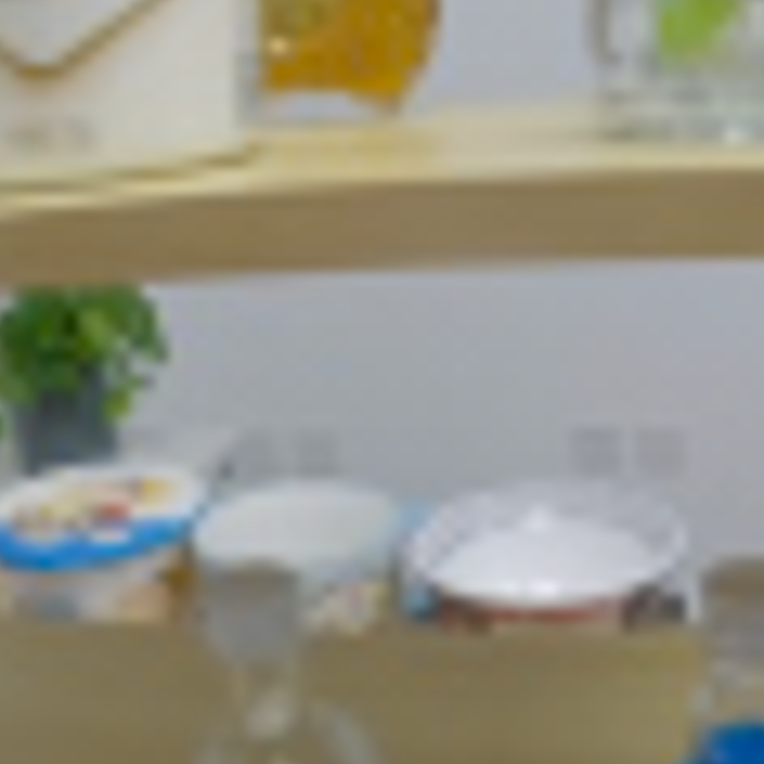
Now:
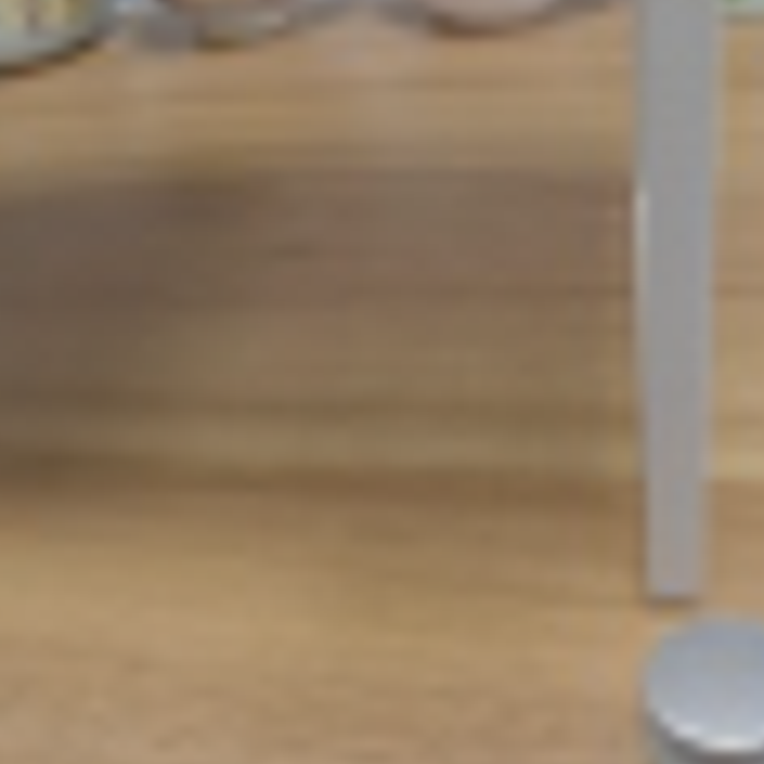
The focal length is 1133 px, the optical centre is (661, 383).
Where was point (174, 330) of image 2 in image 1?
out of view
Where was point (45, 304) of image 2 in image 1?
out of view
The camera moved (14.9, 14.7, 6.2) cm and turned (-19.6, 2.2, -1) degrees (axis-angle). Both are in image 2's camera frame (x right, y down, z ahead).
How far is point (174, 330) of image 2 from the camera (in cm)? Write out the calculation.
Same point in image 1: out of view, so can't triangulate
Depth by eye: about 34.3 cm
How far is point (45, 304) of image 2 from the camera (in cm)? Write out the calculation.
Same point in image 1: out of view, so can't triangulate
Depth by eye: about 35.8 cm
